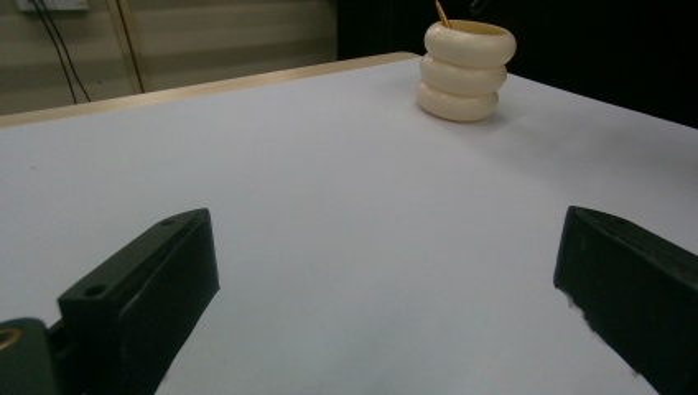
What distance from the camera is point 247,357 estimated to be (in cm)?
17.6

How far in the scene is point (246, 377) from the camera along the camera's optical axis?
16.8 centimetres

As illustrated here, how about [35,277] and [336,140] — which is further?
[336,140]

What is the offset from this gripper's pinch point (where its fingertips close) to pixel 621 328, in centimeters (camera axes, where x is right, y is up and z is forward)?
(4.5, -1.9, -4.3)

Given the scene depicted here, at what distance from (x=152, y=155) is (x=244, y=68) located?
4.742ft

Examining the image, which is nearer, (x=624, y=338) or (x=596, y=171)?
(x=624, y=338)

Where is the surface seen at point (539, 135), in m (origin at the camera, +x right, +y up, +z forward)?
(0.222, 0.073, 0.416)

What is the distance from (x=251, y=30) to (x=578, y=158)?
1.525 m

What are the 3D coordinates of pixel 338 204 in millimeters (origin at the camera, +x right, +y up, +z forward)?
(-9, -6, 282)

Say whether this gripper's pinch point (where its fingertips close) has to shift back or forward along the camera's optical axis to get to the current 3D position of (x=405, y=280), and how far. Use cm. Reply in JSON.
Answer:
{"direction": "forward", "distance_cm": 11.1}

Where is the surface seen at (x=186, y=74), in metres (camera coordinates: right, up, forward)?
(-0.674, 0.511, 1.476)

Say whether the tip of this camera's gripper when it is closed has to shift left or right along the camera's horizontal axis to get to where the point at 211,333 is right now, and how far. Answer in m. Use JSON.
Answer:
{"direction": "left", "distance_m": 0.081}

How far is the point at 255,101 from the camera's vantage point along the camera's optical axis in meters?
0.440

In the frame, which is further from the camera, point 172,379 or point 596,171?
point 596,171

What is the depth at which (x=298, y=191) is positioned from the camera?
292 mm

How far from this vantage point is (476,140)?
0.394 meters

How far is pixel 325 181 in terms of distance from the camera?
307 mm

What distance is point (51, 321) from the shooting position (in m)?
0.184

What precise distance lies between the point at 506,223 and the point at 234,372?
0.218 m

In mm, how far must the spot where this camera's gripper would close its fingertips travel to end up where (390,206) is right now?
174

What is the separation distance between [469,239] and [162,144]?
0.950ft

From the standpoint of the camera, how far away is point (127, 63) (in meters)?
1.313

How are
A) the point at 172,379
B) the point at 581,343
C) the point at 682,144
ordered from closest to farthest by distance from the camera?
the point at 172,379 → the point at 581,343 → the point at 682,144

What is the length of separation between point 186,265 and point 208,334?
12.9 centimetres

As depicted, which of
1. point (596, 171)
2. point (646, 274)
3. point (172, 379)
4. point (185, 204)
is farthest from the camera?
point (596, 171)

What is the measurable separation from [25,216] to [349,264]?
0.227m

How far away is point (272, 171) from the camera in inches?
12.34
